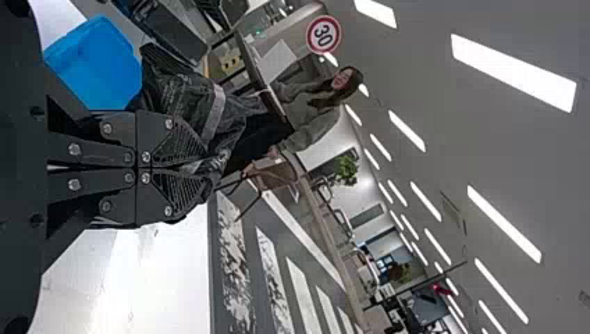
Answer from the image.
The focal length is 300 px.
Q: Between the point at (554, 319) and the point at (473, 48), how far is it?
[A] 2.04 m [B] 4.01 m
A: B
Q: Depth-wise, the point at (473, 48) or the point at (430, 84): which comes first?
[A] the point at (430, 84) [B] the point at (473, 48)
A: B
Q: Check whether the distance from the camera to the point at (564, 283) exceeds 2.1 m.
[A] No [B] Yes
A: B
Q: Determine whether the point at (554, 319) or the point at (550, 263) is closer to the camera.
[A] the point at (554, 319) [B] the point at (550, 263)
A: B
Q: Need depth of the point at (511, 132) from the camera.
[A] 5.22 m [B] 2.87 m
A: B
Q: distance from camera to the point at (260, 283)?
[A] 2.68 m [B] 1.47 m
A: A
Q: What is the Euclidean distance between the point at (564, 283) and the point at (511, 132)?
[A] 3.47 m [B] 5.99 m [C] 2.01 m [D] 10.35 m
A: C
